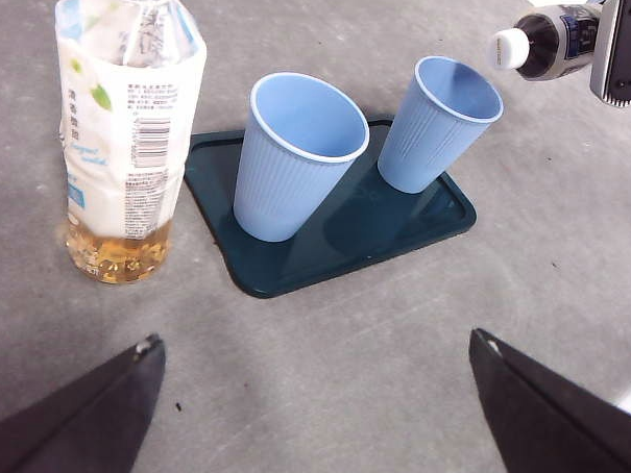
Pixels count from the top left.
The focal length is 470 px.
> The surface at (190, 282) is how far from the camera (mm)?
336
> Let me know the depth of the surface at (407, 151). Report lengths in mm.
429
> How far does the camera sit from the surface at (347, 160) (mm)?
302
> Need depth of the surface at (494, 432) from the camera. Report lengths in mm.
108
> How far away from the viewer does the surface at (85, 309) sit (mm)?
300
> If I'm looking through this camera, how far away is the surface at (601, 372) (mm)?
423
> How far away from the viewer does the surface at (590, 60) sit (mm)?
376
